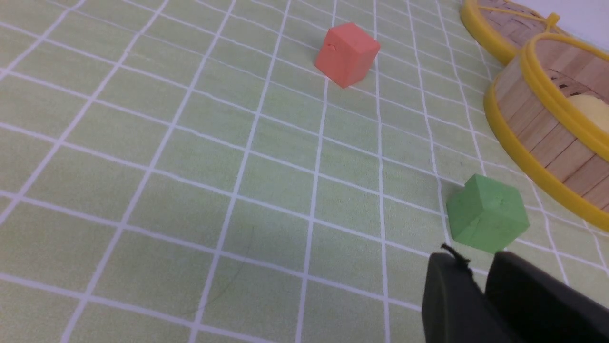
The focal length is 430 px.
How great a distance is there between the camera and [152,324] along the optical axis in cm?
18.6

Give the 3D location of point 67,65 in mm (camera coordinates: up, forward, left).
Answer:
(70, 268, 149)

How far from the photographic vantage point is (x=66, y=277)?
186 millimetres

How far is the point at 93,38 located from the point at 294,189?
172mm

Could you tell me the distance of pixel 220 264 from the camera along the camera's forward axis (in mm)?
217

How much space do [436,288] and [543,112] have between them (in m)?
0.32

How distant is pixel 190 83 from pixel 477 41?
0.41 m

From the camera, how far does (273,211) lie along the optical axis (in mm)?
252

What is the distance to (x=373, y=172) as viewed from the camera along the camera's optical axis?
1.008 feet

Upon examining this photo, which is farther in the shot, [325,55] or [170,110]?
[325,55]

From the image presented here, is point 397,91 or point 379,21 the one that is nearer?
point 397,91

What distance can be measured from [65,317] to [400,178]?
0.736ft

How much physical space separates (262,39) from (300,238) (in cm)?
20.0

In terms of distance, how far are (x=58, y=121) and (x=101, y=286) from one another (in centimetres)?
10.3

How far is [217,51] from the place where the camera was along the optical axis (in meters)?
0.33

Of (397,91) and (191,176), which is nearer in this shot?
(191,176)

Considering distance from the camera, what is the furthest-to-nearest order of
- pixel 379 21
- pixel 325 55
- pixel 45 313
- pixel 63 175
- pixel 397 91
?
pixel 379 21, pixel 397 91, pixel 325 55, pixel 63 175, pixel 45 313

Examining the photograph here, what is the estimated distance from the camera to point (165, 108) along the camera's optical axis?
0.27 metres

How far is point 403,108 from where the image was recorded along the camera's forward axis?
380 millimetres

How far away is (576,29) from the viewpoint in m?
0.74

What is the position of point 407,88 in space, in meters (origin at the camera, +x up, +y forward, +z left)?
(0.084, 0.408, -0.096)

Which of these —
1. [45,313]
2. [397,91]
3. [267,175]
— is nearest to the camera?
[45,313]

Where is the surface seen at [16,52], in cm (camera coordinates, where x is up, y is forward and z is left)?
(7.5, 26.0, 17.5)
